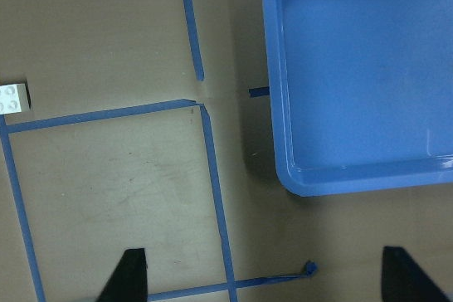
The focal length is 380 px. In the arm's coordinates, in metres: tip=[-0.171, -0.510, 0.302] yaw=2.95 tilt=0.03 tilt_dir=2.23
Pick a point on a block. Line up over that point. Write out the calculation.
Block: pixel (7, 99)
Spot straight below the gripper: (240, 128)
Gap right in the image ~ -0.276 m
Gap up in the image ~ 0.039 m
Image right, in the arm's axes = (cos(yaw), sin(yaw)) = (cos(2.95), sin(2.95)) = (-0.982, 0.190)
Image up, in the arm's axes = (-sin(yaw), cos(yaw)) = (-0.190, -0.982)
Move = gap right * image right + gap up * image up = -0.276 * (-0.982, 0.190) + 0.039 * (-0.190, -0.982) = (0.264, -0.091) m
Goal = tip + move = (-0.171, -0.510) + (0.264, -0.091) = (0.093, -0.601) m
Distance to move = sqrt(0.264**2 + (-0.091)**2) = 0.279 m
Lined up already (within 0.02 m)? 0.279 >= 0.02, so no
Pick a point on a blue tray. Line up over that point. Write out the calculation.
Blue tray: pixel (382, 39)
Spot straight below the gripper: (240, 128)
Gap right in the image ~ 0.169 m
Gap up in the image ~ 0.107 m
Image right, in the arm's axes = (cos(yaw), sin(yaw)) = (cos(2.95), sin(2.95)) = (-0.982, 0.190)
Image up, in the arm's axes = (-sin(yaw), cos(yaw)) = (-0.190, -0.982)
Move = gap right * image right + gap up * image up = 0.169 * (-0.982, 0.190) + 0.107 * (-0.190, -0.982) = (-0.186, -0.073) m
Goal = tip + move = (-0.171, -0.510) + (-0.186, -0.073) = (-0.357, -0.583) m
Distance to move = sqrt((-0.186)**2 + (-0.073)**2) = 0.200 m
Lined up already (within 0.02 m)? 0.200 >= 0.02, so no
